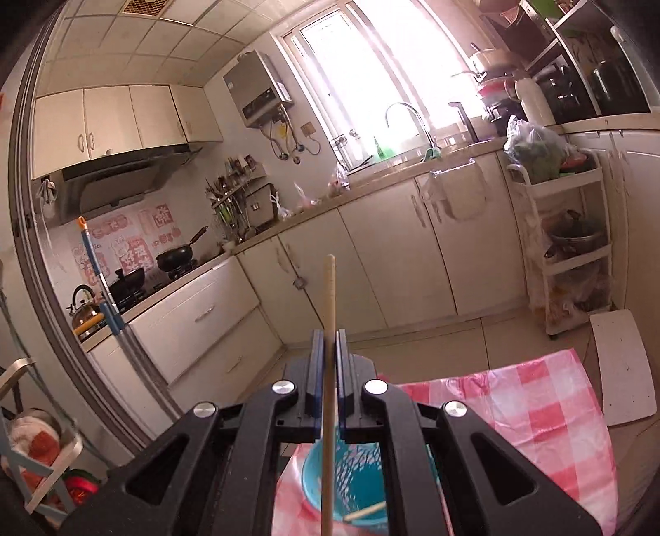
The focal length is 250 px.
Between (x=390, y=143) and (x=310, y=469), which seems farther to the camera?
(x=390, y=143)

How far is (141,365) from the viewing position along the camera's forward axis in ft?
1.54

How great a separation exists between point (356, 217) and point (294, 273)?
1.524 feet

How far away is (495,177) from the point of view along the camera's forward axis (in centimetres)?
79.2

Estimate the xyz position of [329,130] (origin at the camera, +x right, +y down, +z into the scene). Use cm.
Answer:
(-0.4, -96.8, 149.0)

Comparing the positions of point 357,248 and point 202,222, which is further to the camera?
point 202,222

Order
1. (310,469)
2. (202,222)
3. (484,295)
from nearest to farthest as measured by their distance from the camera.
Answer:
(310,469) → (484,295) → (202,222)

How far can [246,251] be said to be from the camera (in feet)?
4.63

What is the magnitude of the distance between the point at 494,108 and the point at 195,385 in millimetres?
2136

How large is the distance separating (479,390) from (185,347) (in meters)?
1.17

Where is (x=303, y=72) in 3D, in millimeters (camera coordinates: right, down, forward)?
(-186, -1442, 1370)

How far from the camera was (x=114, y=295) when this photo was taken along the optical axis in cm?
93.8

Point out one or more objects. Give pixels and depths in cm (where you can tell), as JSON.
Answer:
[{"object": "single wooden chopstick", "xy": [329, 297]}, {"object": "holder", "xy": [355, 491], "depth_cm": 21.7}]

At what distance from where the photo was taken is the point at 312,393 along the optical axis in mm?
81

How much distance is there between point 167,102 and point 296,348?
6.787ft

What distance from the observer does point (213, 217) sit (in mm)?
1910

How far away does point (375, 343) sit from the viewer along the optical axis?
1.33 meters

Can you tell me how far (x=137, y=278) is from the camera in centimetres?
106.3
